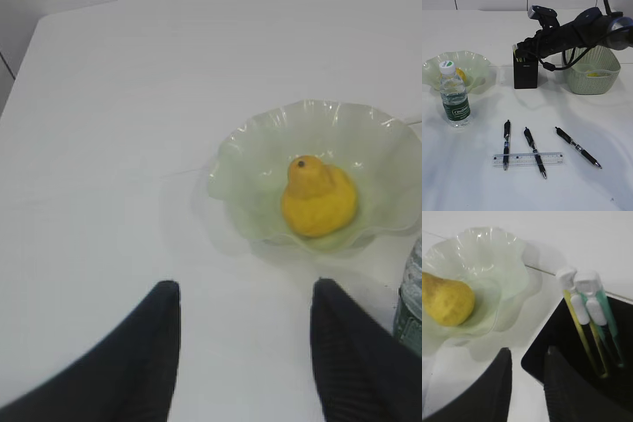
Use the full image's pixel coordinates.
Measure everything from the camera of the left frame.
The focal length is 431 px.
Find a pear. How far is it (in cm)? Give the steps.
Position in the image: (319, 198)
Endpoints: (284, 191), (356, 207)
Size in pixels = sqrt((356 - 284)^2 + (207 - 191)^2) = 74 px
Actual size ≈ 7.0 cm
Distance = focal length * actual size / size in pixels = 431 * 7.0 / 74 = 40.8 cm
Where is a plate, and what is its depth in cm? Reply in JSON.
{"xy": [237, 171], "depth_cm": 47.7}
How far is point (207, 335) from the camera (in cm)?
38.1
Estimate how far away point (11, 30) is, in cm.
89.9
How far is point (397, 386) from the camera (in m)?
0.07
